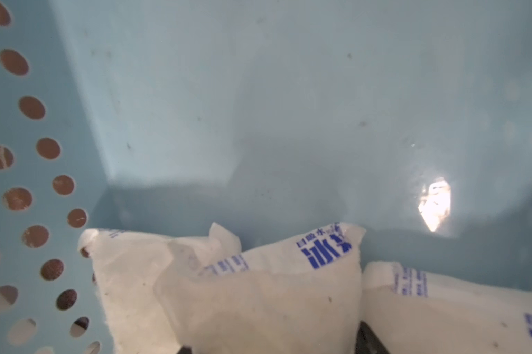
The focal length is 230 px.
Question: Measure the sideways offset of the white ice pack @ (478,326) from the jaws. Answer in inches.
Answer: right by 3in

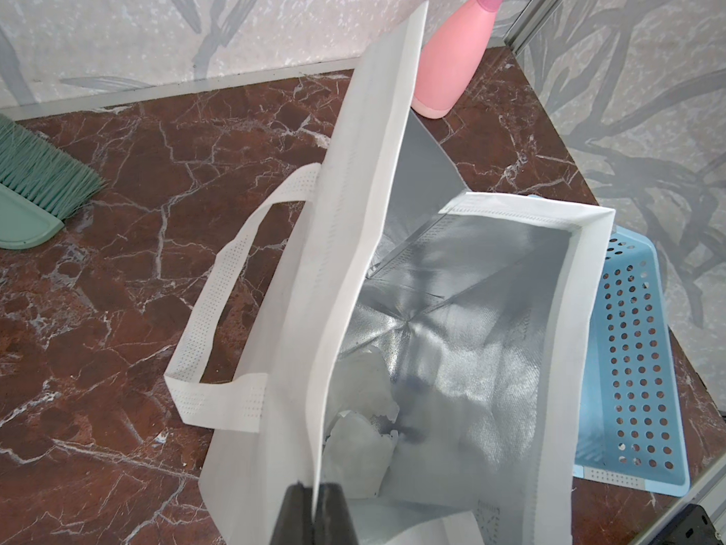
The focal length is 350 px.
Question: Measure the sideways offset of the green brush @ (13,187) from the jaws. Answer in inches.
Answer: left by 12in

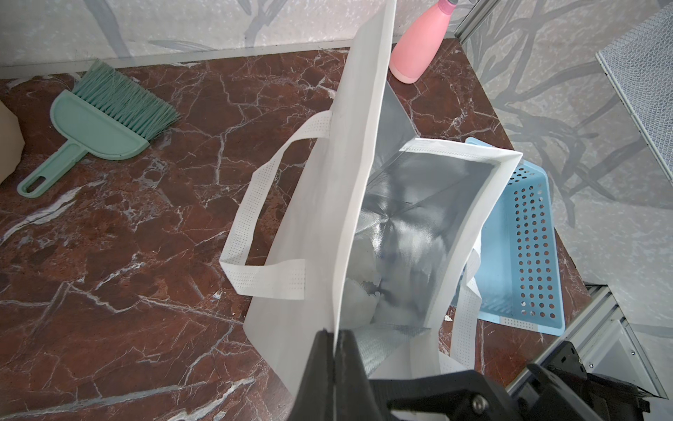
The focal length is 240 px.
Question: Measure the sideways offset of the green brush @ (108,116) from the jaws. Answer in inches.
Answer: left by 13in

